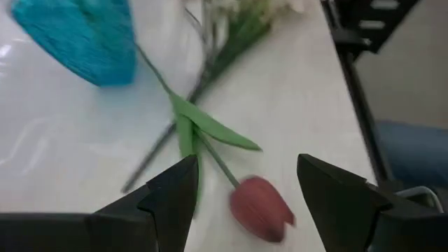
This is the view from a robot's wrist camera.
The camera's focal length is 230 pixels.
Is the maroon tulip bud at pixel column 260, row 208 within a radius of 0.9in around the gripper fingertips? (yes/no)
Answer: No.
